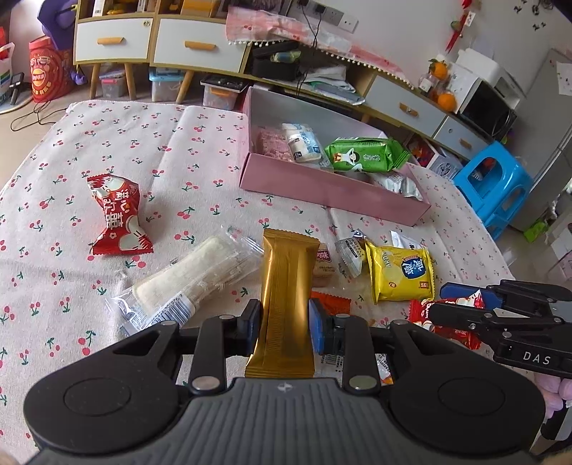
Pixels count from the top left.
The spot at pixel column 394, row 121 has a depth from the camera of 109.8 cm.
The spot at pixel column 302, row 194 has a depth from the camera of 28.0 cm.
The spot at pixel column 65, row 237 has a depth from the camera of 16.9 cm.
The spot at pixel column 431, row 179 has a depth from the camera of 48.2 cm.
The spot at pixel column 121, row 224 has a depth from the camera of 17.7 cm.
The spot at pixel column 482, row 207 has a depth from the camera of 107.1 cm.
